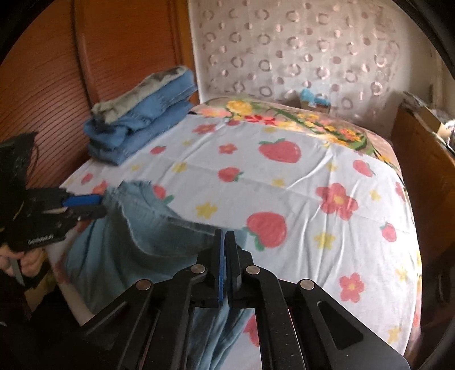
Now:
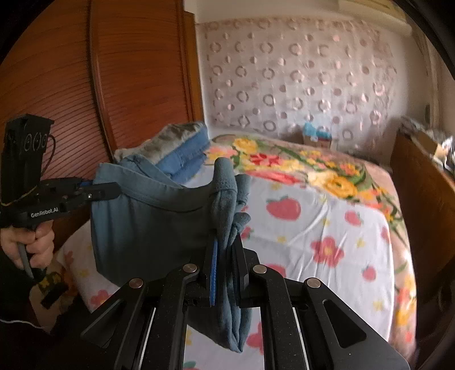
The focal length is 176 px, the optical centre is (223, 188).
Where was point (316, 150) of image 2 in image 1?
[314, 114]
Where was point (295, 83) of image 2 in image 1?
[292, 49]
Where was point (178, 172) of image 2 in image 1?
[158, 117]
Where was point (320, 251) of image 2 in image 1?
[328, 199]
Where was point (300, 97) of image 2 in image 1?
[298, 63]
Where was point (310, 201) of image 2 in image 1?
[311, 146]
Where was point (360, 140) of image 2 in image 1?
[360, 109]
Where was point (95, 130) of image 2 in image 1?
[81, 97]
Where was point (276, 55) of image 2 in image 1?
[273, 22]
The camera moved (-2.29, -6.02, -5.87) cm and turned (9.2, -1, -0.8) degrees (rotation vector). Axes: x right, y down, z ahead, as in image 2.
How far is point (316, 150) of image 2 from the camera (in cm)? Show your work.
In image 1: (314, 114)
Lens distortion: too large to triangulate
Depth ≈ 119.9 cm
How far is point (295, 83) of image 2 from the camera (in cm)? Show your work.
In image 1: (292, 49)
Lens distortion: too large to triangulate
Depth ≈ 151.7 cm
